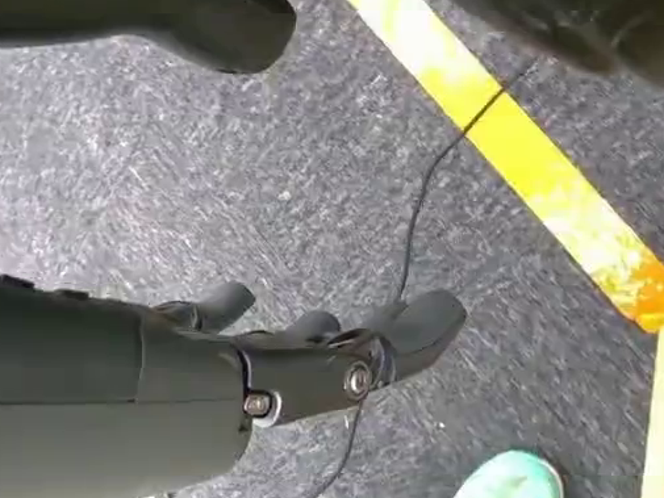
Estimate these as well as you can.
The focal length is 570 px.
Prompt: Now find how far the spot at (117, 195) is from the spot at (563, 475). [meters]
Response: Around 0.849 meters, point to point.

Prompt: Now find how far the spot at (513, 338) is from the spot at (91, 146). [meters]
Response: Around 0.805 meters, point to point.

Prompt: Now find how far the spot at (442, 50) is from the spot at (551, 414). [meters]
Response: Around 0.472 meters, point to point.

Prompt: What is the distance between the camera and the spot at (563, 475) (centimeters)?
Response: 74.2 centimeters, roughly.

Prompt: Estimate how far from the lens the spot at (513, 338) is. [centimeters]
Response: Depth: 72.8 centimeters.

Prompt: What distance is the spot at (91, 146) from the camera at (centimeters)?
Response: Its depth is about 103.9 centimeters.

